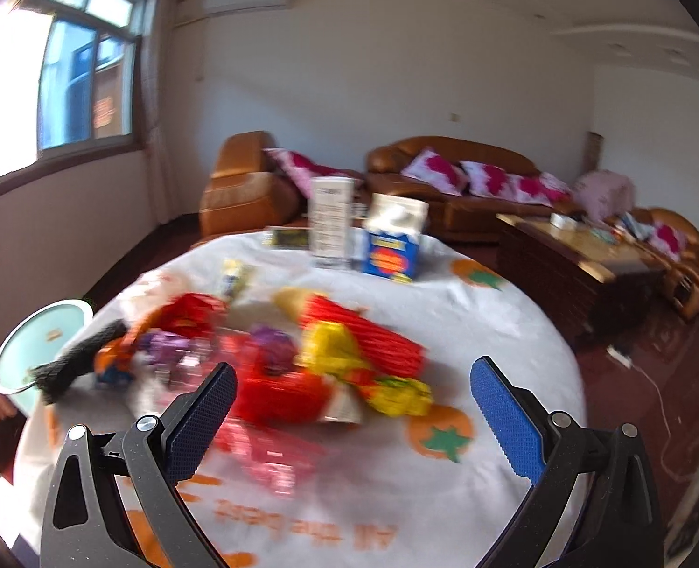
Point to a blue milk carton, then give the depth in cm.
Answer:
(394, 246), 38.5 cm

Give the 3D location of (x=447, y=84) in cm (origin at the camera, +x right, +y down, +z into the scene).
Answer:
(101.8, -207.8, 234.9)

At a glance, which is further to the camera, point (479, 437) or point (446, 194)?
point (446, 194)

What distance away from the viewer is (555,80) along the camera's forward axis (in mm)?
2293

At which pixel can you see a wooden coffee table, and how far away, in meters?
(583, 250), 1.090 meters

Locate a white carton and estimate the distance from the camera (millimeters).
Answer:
[329, 222], 398 millimeters

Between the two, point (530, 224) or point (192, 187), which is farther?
point (192, 187)

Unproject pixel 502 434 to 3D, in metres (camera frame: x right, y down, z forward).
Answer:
(0.050, 0.050, 0.076)

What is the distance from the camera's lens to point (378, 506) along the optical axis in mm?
136

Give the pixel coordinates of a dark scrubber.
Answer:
(80,353)

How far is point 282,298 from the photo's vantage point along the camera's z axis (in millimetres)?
322

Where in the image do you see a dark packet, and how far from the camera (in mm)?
(287, 239), 479 mm

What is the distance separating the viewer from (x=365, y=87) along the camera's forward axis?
2.302m

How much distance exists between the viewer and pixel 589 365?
3.346 feet

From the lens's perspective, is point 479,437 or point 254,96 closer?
point 479,437

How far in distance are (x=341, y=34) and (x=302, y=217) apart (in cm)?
211.8

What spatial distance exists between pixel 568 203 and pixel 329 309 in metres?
3.251

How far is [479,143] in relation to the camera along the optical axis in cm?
253.2

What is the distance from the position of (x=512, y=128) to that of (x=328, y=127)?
2148 mm

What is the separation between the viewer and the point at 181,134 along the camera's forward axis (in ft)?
6.961

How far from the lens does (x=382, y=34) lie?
6.628 ft

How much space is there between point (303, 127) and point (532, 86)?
2.814 meters

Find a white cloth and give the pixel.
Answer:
(401,502)
